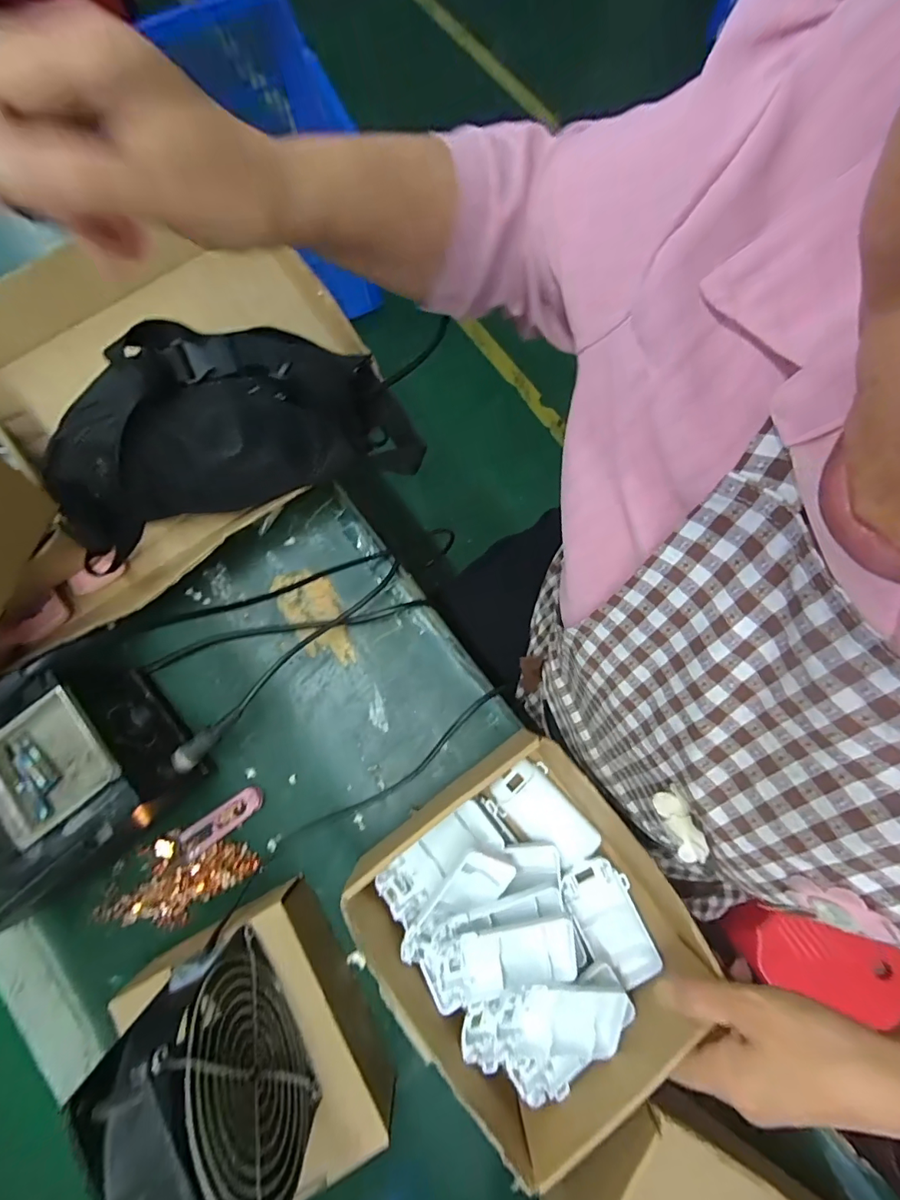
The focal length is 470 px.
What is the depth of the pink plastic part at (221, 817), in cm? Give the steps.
Endpoints: (182, 848), (263, 794)
Real size ≈ 7.8 cm
Size in the image = √((263 - 182)² + (848 - 794)²) = 97 px
Depth = focal length · real size / size in the image = 470 · 7.8 / 97 = 37.8 cm
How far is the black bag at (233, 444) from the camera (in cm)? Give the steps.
Endpoints: (43, 483), (378, 374)
Real size ≈ 27.9 cm
Size in the image = √((378 - 43)² + (483 - 374)²) = 352 px
Depth = focal length · real size / size in the image = 470 · 27.9 / 352 = 37.3 cm
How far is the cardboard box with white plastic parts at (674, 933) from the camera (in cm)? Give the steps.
Endpoints: (420, 808), (643, 1104)
Real size ≈ 26.8 cm
Size in the image = √((643 - 420)² + (1104 - 808)²) = 371 px
Depth = focal length · real size / size in the image = 470 · 26.8 / 371 = 34.0 cm
